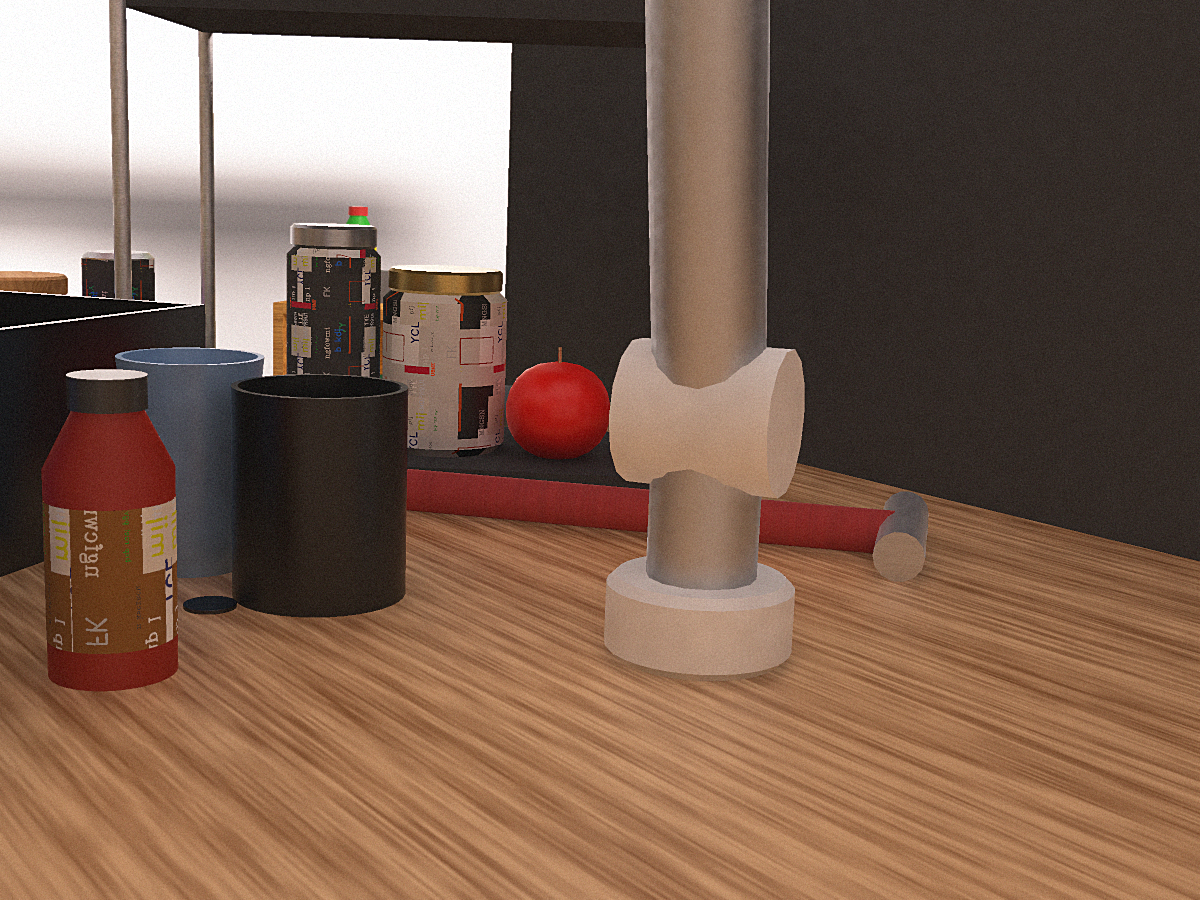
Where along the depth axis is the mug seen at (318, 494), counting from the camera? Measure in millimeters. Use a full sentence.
The distance between the camera and the mug seen at (318, 494) comes out to 655 millimetres.
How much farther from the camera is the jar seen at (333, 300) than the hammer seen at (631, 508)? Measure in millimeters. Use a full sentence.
Relative to the camera, the jar seen at (333, 300) is deeper than the hammer seen at (631, 508) by 126 millimetres.
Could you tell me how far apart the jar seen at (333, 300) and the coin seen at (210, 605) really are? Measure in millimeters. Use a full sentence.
The estimated distance from the coin seen at (210, 605) to the jar seen at (333, 300) is 339 millimetres.
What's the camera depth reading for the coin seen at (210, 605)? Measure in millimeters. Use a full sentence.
Looking through the camera, the coin seen at (210, 605) is about 671 millimetres away.
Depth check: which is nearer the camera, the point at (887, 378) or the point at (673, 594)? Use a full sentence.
Between the point at (887, 378) and the point at (673, 594), the one closer to the camera is the point at (673, 594).
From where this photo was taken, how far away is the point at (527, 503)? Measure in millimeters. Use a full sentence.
The photo places the point at (527, 503) at a depth of 852 millimetres.
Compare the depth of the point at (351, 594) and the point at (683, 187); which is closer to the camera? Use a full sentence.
In the comparison between the point at (351, 594) and the point at (683, 187), the closer to the camera is the point at (683, 187).
